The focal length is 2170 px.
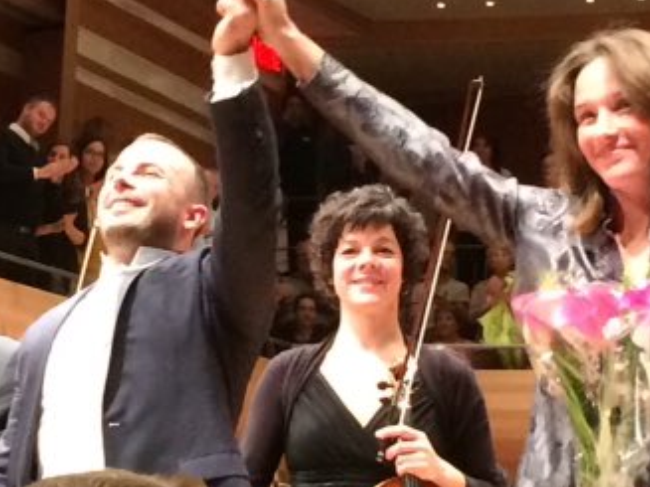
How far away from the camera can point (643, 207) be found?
9.72 ft

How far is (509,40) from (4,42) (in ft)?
12.6

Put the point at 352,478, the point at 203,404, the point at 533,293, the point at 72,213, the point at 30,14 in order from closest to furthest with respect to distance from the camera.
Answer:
1. the point at 533,293
2. the point at 203,404
3. the point at 352,478
4. the point at 72,213
5. the point at 30,14

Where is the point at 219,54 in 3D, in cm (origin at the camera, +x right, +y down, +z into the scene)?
(-15, -27, 309)

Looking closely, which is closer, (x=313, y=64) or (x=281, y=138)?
(x=313, y=64)

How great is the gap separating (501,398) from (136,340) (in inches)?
389

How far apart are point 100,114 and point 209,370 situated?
11167mm

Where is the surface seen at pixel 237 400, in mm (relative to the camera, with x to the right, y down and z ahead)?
(-141, 252, 3494)

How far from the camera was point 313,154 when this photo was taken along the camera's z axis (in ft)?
45.2

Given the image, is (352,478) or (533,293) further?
(352,478)

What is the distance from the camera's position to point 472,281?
46.4 ft

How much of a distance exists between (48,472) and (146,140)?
608 millimetres

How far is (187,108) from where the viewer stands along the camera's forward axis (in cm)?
1544

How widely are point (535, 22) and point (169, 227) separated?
12511 mm

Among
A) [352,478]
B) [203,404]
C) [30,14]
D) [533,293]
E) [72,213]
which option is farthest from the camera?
[30,14]

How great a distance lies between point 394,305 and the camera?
4.36 metres

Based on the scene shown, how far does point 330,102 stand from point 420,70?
13.9 meters

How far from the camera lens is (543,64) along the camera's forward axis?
53.4 ft

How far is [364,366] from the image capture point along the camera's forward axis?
4.30 meters

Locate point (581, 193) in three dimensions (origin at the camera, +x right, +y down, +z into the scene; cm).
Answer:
(36, -7, 301)

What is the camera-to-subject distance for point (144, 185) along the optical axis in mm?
3670

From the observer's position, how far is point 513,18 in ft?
52.3

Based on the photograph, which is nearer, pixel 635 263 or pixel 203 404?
pixel 635 263
